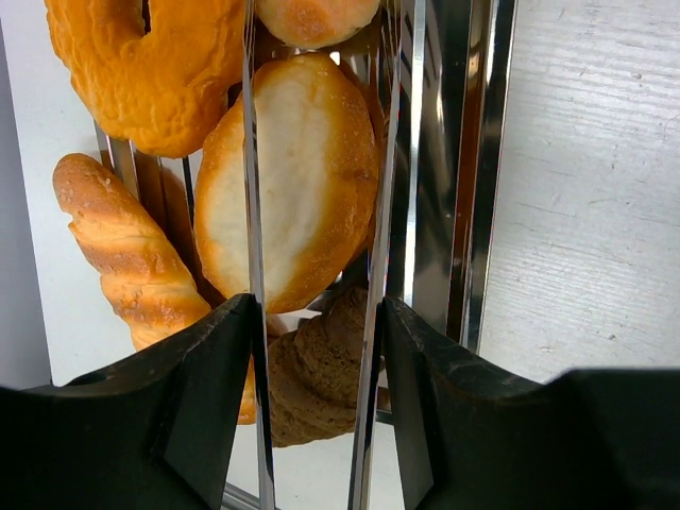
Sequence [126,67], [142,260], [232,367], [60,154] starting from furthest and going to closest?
[60,154] → [142,260] → [126,67] → [232,367]

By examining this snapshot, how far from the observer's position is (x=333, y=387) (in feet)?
0.744

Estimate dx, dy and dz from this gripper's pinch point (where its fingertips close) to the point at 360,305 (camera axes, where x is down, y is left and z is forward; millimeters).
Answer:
(10, -22, 88)

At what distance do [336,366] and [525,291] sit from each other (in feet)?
0.359

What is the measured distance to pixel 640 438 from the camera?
0.030 m

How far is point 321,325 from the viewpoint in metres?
0.239

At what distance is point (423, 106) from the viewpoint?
20.7cm

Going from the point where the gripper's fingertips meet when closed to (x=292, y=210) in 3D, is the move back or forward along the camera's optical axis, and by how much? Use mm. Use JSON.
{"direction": "forward", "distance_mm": 40}

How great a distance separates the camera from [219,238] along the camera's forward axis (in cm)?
20.7

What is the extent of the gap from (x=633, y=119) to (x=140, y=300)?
0.282 m

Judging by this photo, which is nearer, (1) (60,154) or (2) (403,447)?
(2) (403,447)

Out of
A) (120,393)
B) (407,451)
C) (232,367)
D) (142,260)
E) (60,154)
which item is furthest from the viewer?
(60,154)

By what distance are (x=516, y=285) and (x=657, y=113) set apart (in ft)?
0.321

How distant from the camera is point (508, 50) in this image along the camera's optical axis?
0.605 ft

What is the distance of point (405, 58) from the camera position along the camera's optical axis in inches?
8.00

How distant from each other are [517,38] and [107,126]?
22.4 cm

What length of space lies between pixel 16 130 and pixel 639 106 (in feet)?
1.374

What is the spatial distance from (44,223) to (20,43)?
138 mm

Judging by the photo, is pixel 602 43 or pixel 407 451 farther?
pixel 602 43

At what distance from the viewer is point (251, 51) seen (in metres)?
0.211

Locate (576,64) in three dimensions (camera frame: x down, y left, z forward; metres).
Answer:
(-0.086, -0.108, 0.182)

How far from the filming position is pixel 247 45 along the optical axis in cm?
20.1

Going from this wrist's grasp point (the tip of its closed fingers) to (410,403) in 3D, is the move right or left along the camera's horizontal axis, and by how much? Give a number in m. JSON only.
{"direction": "right", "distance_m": 0.022}

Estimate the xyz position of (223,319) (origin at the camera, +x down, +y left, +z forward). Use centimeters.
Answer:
(1.7, 3.0, 11.7)

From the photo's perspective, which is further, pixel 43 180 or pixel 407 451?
pixel 43 180

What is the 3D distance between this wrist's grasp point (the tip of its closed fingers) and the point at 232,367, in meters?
0.043

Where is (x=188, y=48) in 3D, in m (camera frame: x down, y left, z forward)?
(-0.103, 0.070, 0.201)
